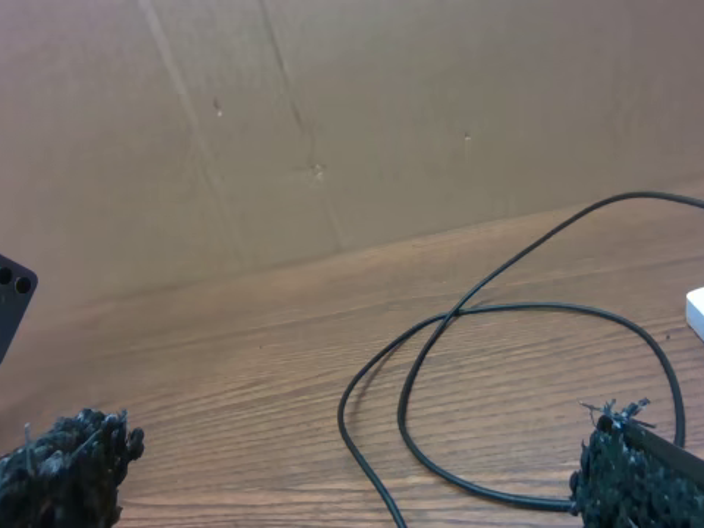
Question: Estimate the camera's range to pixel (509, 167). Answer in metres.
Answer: 0.578

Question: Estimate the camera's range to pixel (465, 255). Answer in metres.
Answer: 0.548

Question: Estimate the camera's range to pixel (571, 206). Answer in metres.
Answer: 0.583

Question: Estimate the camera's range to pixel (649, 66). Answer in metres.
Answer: 0.506

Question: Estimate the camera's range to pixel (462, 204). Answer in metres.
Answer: 0.608

